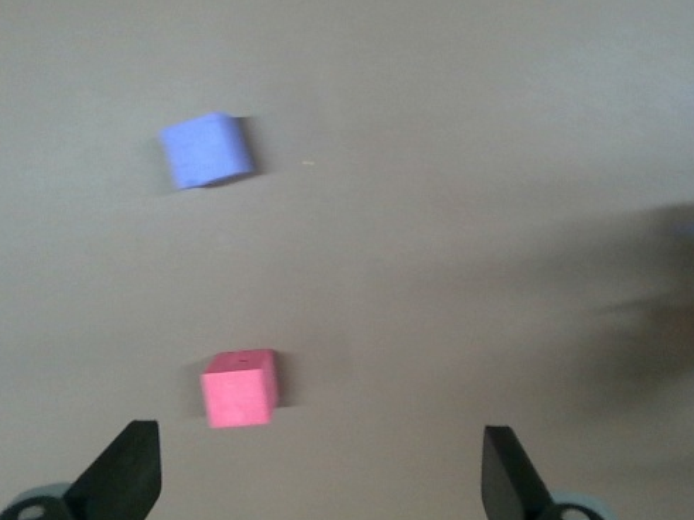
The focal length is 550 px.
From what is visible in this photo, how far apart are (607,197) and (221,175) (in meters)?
0.40

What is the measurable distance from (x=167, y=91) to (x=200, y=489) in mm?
447

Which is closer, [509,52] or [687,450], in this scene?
[509,52]

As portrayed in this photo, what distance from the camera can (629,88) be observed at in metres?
0.55

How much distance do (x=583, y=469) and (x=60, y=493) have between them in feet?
2.08

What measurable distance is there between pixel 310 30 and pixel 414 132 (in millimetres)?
147

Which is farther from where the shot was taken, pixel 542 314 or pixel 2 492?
pixel 2 492

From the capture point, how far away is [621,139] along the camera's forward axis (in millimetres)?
559

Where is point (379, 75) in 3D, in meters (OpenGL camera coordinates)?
(0.033, 0.188, -0.554)

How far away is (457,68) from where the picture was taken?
55.1 cm

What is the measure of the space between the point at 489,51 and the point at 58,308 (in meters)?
0.54

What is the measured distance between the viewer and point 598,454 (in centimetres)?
62.0

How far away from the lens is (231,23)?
1.797ft

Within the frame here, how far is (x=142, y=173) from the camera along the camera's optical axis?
0.58 metres

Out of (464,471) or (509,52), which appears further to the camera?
(464,471)

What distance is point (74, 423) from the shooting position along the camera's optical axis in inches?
24.72

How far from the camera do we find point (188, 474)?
63.7cm

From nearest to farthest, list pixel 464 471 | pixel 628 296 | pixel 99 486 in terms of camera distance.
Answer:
1. pixel 99 486
2. pixel 628 296
3. pixel 464 471

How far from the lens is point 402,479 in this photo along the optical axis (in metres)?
0.63

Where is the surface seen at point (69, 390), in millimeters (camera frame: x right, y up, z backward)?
(-312, -147, -621)

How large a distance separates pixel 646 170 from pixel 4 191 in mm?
678

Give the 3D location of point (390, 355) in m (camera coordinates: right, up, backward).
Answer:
(0.048, -0.105, -0.605)

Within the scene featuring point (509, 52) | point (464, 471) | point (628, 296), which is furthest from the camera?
point (464, 471)
